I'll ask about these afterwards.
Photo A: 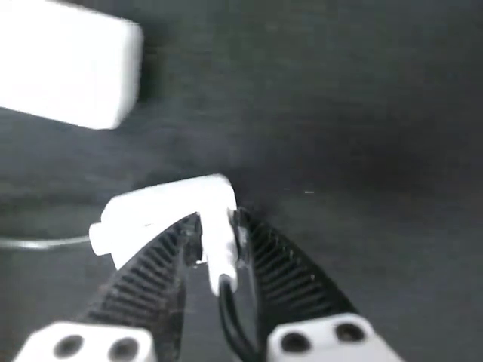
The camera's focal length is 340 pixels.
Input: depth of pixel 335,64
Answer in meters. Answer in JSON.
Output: {"estimate_m": 0.123}
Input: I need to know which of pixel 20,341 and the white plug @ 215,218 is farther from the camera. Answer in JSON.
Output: {"estimate": "pixel 20,341"}
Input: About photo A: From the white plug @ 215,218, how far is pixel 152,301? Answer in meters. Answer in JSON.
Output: {"estimate_m": 0.042}
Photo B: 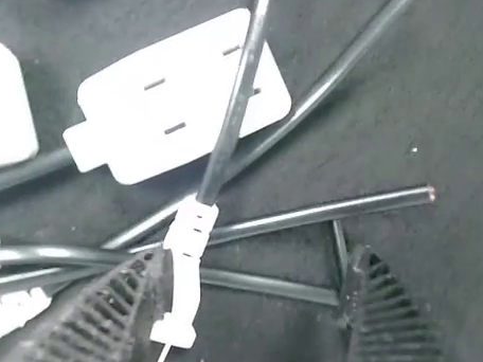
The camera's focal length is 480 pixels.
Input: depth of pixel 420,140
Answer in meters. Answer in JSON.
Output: {"estimate_m": 0.151}
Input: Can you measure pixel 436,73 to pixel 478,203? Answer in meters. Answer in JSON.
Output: {"estimate_m": 0.042}
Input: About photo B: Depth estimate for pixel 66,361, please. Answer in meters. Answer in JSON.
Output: {"estimate_m": 0.086}
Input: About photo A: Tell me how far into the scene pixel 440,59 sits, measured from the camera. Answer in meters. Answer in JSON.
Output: {"estimate_m": 0.121}
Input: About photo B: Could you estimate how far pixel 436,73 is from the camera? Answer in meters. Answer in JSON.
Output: {"estimate_m": 0.152}
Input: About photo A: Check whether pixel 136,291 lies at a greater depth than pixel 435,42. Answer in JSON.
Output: {"estimate": false}
